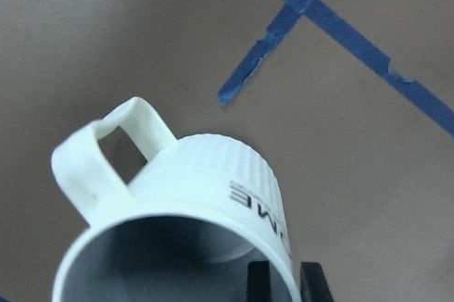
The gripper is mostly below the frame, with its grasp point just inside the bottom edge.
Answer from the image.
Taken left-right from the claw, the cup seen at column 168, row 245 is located 6 cm left.
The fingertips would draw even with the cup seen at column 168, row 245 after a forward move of 7 cm.
